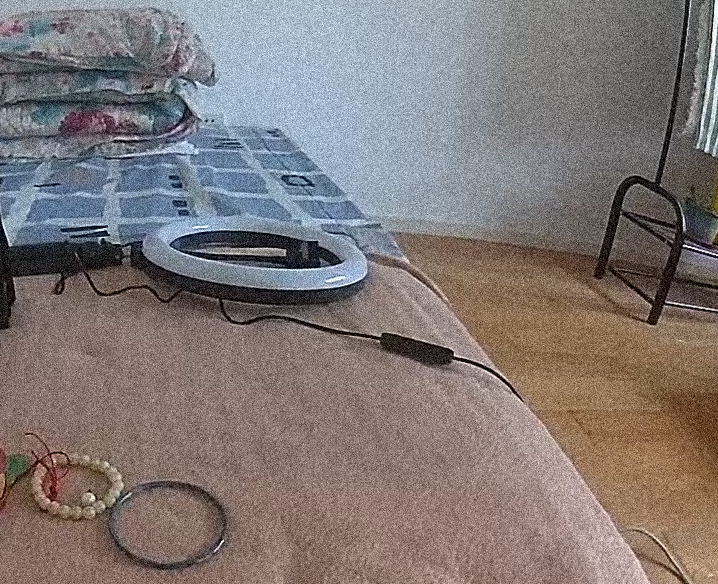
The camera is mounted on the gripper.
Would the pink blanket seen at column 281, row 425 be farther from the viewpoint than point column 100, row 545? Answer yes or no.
yes
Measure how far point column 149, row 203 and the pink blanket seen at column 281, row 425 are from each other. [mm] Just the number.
615
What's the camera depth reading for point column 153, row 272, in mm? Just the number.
629
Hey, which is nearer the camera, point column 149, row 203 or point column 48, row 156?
point column 149, row 203
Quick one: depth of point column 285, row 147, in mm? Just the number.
1488
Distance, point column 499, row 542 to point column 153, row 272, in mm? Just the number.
438
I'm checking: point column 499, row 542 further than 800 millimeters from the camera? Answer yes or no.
no
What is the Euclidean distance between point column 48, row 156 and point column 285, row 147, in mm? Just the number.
563
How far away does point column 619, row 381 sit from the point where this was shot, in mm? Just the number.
1394
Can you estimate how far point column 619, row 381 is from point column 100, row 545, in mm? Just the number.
1338
